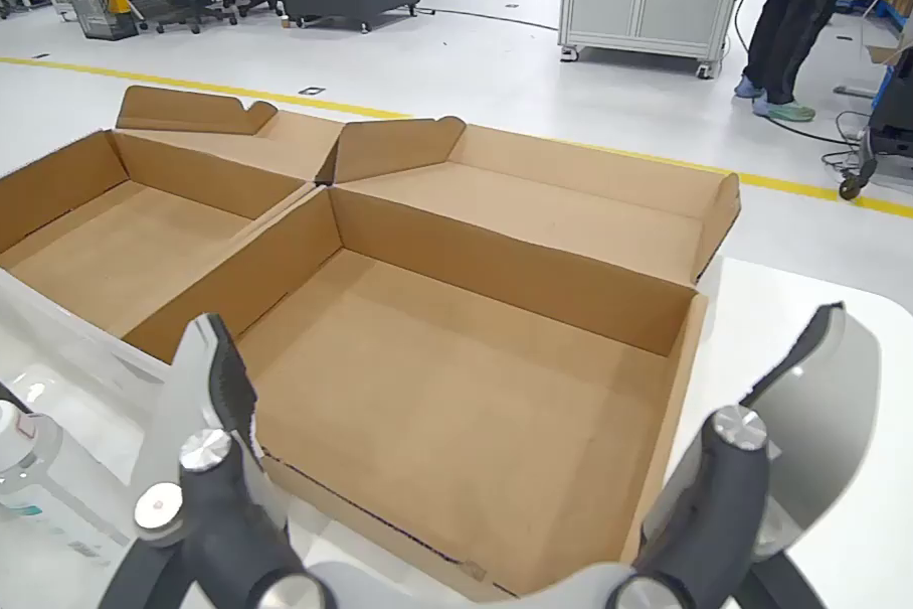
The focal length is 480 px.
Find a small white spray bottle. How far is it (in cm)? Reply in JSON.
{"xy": [23, 459], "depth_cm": 20.0}
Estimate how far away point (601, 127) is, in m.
2.234
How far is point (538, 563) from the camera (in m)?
0.263
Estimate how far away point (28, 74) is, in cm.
291.7
